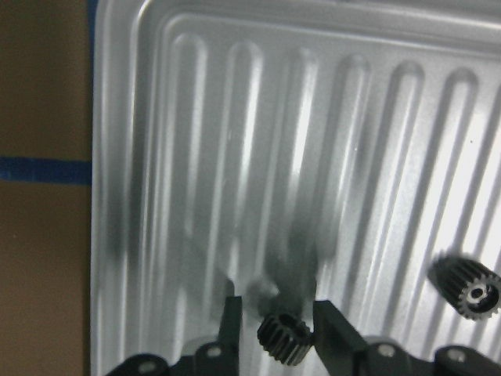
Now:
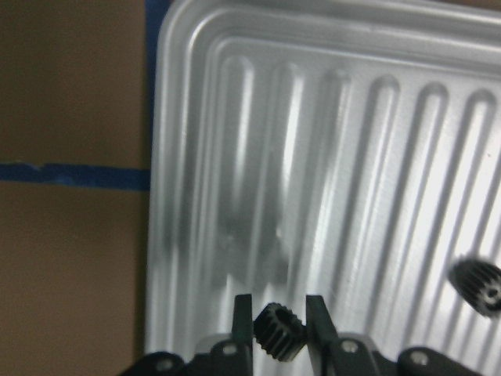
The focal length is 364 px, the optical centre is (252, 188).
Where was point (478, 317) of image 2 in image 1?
[461, 319]
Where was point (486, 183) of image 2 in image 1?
[468, 173]
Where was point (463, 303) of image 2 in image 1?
[445, 304]
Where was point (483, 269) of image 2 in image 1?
[466, 267]
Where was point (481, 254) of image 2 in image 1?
[464, 250]
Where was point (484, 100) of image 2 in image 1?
[465, 80]
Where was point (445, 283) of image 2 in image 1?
[425, 282]
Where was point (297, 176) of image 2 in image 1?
[259, 167]
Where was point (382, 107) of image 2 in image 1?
[350, 89]
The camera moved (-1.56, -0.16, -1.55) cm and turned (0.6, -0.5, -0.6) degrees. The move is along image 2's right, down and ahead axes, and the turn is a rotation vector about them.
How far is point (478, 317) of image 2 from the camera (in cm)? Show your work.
Match in image 1: (461, 319)
Lens distortion: small
Corrected for the turn = (461, 319) rotated by (-0.6, 0.5, 0.6) degrees = (465, 326)
Parallax in x = 465 - 478 = -13 px
Pixels from centre = 465 - 252 = 213 px
Depth = (focal length * move right - pixels from centre * move ahead) / parallax = (364 * (-1.56) - 213 * (-1.55)) / (-13) = (-567.84 - (-330.15)) / (-13) = -237.69 / (-13) = 18.3 cm
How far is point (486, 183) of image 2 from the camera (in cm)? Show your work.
Match in image 1: (468, 173)
Lens distortion: small
Corrected for the turn = (468, 173) rotated by (-0.6, 0.5, 0.6) degrees = (472, 179)
Parallax in x = 472 - 486 = -14 px
Pixels from centre = 472 - 252 = 220 px
Depth = (focal length * move right - pixels from centre * move ahead) / parallax = (364 * (-1.56) - 220 * (-1.55)) / (-14) = (-567.84 - (-341)) / (-14) = -226.84 / (-14) = 16.2 cm
